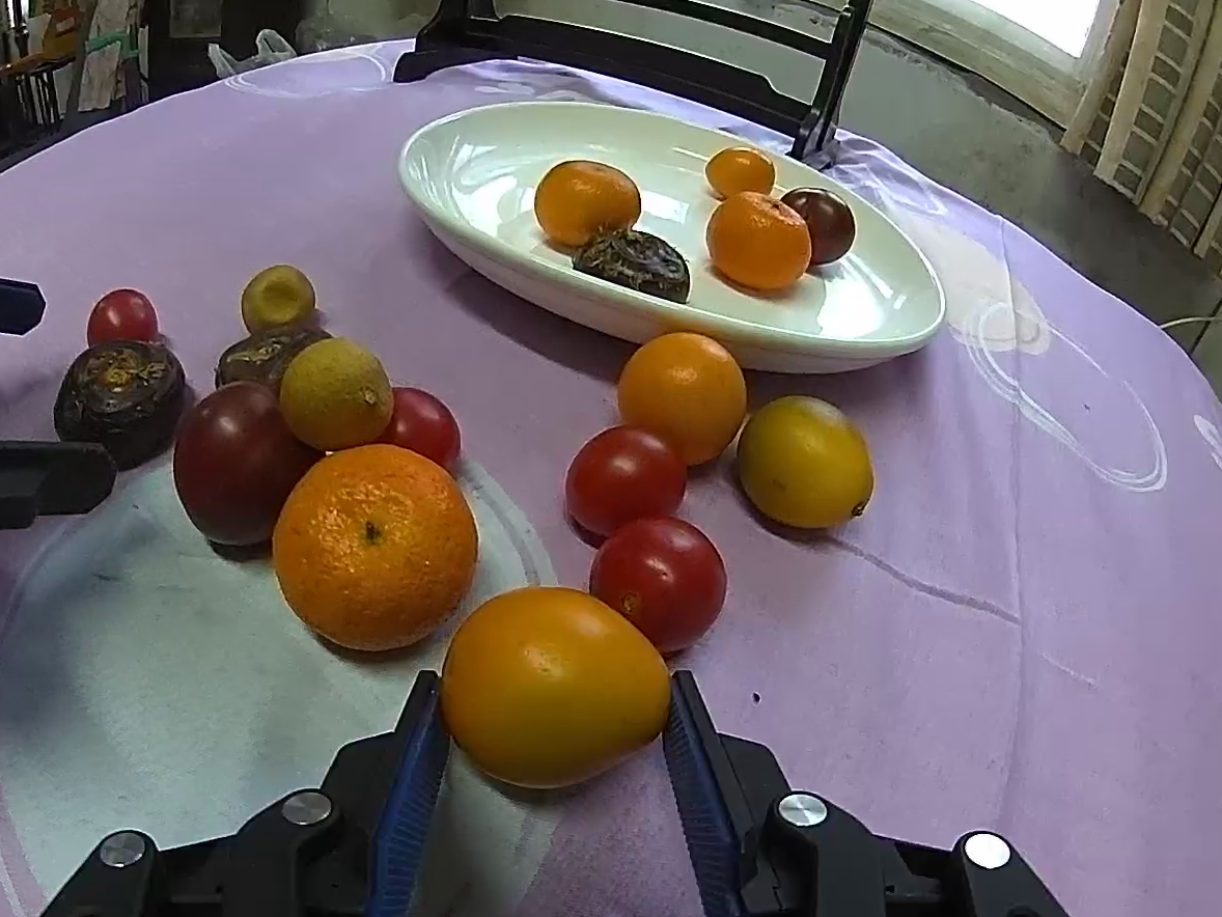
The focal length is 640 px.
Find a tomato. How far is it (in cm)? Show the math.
Position in the image: (626, 473)
Opposite edges: (566, 496), (680, 457)
Span in pixels = √((680 - 566)² + (496 - 457)²) = 120 px
True span ≈ 3.0 cm
Depth = focal length · true span / span in pixels = 640 · 3.0 / 120 = 16.0 cm
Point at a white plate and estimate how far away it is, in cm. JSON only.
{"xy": [470, 169], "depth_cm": 27.9}
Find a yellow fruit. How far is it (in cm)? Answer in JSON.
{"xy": [804, 460], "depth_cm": 16.3}
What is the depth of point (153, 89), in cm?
126.5
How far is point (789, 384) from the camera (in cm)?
22.2
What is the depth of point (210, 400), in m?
0.136
